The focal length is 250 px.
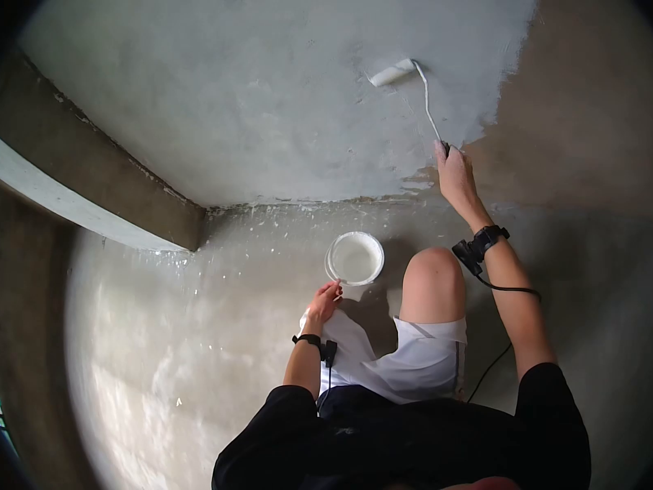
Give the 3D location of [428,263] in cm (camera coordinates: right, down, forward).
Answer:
(16.2, 3.0, 37.6)

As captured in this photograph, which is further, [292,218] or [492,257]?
[292,218]

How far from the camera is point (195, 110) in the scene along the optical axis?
50.8 centimetres

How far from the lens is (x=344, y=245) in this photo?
85.1cm

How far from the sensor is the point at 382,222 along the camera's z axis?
1008 mm

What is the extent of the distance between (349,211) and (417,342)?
2.338ft

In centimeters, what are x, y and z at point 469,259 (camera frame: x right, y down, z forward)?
(25.8, 2.6, 40.1)

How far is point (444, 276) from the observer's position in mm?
359

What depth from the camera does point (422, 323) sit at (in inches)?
14.91

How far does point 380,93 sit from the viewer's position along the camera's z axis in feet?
1.557

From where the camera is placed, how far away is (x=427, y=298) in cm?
37.0

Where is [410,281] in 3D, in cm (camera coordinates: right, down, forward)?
(13.8, 6.1, 39.5)

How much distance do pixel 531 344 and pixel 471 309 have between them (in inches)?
25.17

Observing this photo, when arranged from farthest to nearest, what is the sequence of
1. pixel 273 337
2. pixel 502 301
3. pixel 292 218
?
pixel 292 218, pixel 273 337, pixel 502 301

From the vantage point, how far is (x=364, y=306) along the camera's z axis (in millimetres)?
896

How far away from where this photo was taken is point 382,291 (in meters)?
0.943

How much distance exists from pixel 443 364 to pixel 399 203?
0.759 meters

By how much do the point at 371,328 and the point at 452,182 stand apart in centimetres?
57.3

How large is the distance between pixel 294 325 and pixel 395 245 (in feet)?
1.663

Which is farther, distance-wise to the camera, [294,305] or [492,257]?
[294,305]

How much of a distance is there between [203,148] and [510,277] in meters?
0.845

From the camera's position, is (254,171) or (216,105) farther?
(254,171)

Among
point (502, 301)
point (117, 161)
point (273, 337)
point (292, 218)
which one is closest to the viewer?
point (502, 301)
